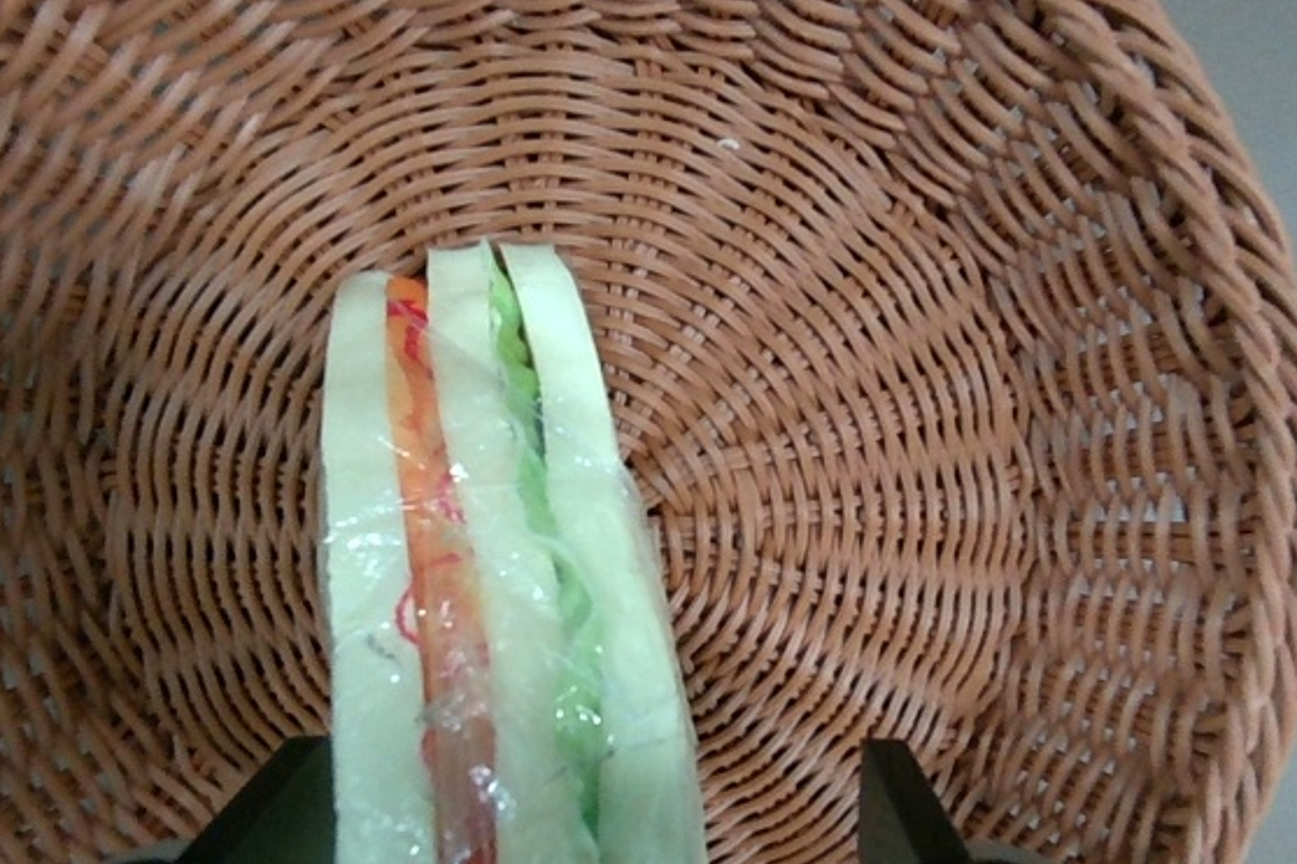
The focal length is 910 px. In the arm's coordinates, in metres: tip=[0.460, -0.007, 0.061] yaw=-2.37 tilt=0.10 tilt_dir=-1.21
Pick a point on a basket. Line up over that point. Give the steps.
Basket: pixel (969, 364)
Going straight down, the gripper lands at: (605, 757)
Gap right in the picture ≈ 0.083 m
Gap up in the picture ≈ 0.071 m
Picture right, in the arm's axes = (cos(yaw), sin(yaw)) = (cos(-2.37), sin(-2.37)) = (-0.717, -0.697)
Picture up, in the arm's axes = (-sin(yaw), cos(yaw)) = (0.697, -0.717)
Move = gap right × picture right + gap up × picture up = 0.083 × (-0.717, -0.697) + 0.071 × (0.697, -0.717) = (-0.010, -0.109) m
New position = tip + move = (0.460, -0.007) + (-0.010, -0.109) = (0.450, -0.116) m
Length of the move = √((-0.010)² + (-0.109)²) = 0.109 m
Lined up already (within 0.02 m)? 0.109 ≥ 0.02, so no
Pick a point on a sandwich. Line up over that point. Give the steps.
Sandwich: pixel (506, 667)
Going straight down, the gripper lands at: (605, 757)
Gap right in the picture ≈ -0.012 m
Gap up in the picture ≈ 0.027 m
Picture right, in the arm's axes = (cos(yaw), sin(yaw)) = (cos(-2.37), sin(-2.37)) = (-0.717, -0.697)
Picture up, in the arm's axes = (-sin(yaw), cos(yaw)) = (0.697, -0.717)
Move = gap right × picture right + gap up × picture up = -0.012 × (-0.717, -0.697) + 0.027 × (0.697, -0.717) = (0.027, -0.011) m
New position = tip + move = (0.460, -0.007) + (0.027, -0.011) = (0.487, -0.018) m
Length of the move = √(0.027² + (-0.011)²) = 0.029 m
Lined up already (within 0.02 m)? 0.029 ≥ 0.02, so no
